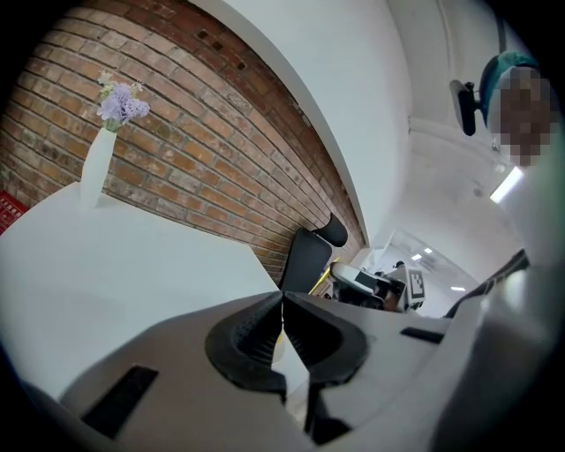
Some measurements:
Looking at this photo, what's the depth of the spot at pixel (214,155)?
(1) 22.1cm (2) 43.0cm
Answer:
(2)
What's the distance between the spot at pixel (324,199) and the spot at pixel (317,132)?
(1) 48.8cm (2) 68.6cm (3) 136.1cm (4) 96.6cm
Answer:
(1)
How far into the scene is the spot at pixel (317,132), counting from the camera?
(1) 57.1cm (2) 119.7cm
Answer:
(1)
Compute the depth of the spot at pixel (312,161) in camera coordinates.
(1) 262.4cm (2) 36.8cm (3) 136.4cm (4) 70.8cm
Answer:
(4)
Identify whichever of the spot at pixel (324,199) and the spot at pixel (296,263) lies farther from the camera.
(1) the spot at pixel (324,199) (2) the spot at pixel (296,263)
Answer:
(1)
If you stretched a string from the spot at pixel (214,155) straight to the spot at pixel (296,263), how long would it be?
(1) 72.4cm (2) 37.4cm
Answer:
(1)
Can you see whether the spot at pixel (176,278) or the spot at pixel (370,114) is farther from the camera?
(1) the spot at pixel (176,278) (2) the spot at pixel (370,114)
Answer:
(2)
